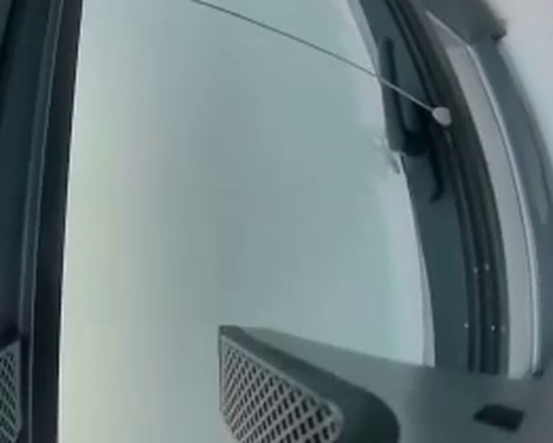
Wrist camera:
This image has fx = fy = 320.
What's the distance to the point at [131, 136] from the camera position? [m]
approx. 0.193 m
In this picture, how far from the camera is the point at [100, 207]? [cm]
approx. 17.1 cm
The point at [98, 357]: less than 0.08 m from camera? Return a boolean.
false
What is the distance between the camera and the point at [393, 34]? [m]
approx. 0.412 m
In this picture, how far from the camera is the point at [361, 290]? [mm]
approx. 314 mm
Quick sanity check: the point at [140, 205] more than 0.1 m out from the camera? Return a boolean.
true
